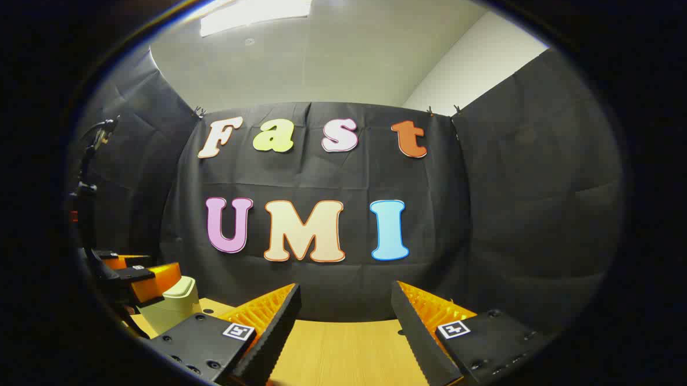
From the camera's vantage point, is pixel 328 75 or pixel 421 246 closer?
pixel 421 246

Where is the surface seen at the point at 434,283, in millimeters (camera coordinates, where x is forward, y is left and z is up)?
(686, -407, -440)

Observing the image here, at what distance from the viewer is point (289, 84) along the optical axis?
193.5cm

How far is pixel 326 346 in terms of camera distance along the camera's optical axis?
43.2cm

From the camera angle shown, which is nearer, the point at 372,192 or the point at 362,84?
the point at 372,192

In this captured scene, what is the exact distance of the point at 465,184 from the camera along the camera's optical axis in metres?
0.890

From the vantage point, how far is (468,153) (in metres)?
0.954

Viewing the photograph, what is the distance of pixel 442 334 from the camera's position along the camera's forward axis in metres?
0.055

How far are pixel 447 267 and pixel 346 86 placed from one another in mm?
2349

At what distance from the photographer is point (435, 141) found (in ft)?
3.348

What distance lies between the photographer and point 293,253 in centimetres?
72.5

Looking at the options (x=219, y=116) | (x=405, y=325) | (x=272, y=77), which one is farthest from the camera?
(x=272, y=77)

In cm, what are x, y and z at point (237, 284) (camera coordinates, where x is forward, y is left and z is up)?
(66.9, 48.3, -44.9)

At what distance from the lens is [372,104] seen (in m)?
1.163

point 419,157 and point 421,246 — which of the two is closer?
point 421,246

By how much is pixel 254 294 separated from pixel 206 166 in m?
0.801

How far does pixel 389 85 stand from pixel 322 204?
210.2cm

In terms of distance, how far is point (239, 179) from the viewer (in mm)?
840

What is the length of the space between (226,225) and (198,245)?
8.23 inches

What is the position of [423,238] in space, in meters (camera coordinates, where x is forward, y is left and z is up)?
(0.745, -0.346, -0.211)

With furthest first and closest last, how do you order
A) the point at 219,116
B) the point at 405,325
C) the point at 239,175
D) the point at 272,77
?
1. the point at 272,77
2. the point at 219,116
3. the point at 239,175
4. the point at 405,325

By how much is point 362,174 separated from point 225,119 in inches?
39.79

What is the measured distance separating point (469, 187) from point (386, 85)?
188.0 cm
